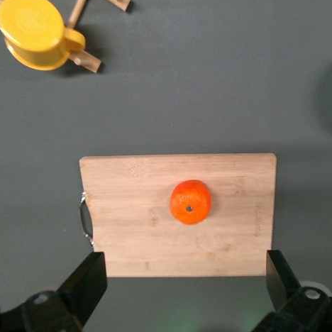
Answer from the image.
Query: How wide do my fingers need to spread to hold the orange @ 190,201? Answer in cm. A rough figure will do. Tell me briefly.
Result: roughly 7 centimetres
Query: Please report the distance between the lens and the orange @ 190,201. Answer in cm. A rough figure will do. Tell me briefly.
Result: Somewhere near 42 centimetres.
